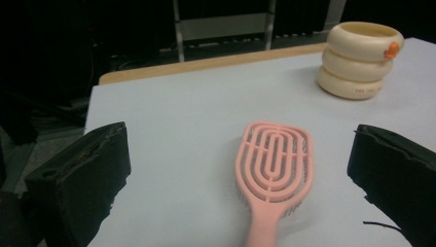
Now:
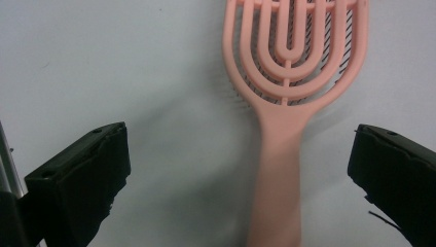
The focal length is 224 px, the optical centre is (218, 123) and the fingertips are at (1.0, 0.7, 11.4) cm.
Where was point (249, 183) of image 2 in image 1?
out of view
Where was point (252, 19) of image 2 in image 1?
[252, 154]
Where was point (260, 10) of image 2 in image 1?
[257, 152]
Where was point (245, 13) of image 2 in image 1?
[248, 152]
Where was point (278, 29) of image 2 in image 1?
[266, 161]
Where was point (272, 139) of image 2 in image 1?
[258, 221]
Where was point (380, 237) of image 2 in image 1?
out of view
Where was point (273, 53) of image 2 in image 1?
[262, 172]
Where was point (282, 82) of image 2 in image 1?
[266, 188]
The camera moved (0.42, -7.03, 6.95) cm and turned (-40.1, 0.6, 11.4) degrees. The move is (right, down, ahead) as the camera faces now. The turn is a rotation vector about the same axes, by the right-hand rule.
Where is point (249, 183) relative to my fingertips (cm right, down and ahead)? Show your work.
In image 1: out of view, so can't triangulate
Depth by eye ≈ 13.7 cm
Right of the camera = (x - centre x) * depth / focal length = (249 - 218) * 13.7 / 224 = 1.9 cm
Down from the camera = (y - centre y) * depth / focal length = (183 - 123) * 13.7 / 224 = 3.7 cm
From the fingertips = (right, down, depth) - fingertips = (1.9, 3.7, 13.7) - (1.0, 0.7, 11.4) = (0.9, 3.0, 2.3) cm
Between the fingers? no
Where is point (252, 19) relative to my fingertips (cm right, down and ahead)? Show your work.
In image 1: (252, 154)
Lens distortion: small
With the camera's turn undone = (252, 154) rotated by (40.1, -0.6, -11.4) degrees = (244, -26)
Disparity in y = -26 - 19 = -45 px
Pixels from centre = -26 - 123 = -149 px
Depth = (focal length * move down - pixels from centre * move ahead) / disparity = (224 * (-7.03) - (-149) * 6.95) / (-45) = (-1574.72 - (-1035.55)) / (-45) = -539.17 / (-45) = 12.0 cm
Right of the camera = (x - centre x) * depth / focal length = (252 - 218) * 12.0 / 224 = 1.8 cm
Down from the camera = (y - centre y) * depth / focal length = (19 - 123) * 12.0 / 224 = -5.6 cm
From the fingertips = (right, down, depth) - fingertips = (1.8, -5.6, 12.0) - (1.0, 0.7, 11.4) = (0.8, -6.3, 0.6) cm
Between the fingers? no
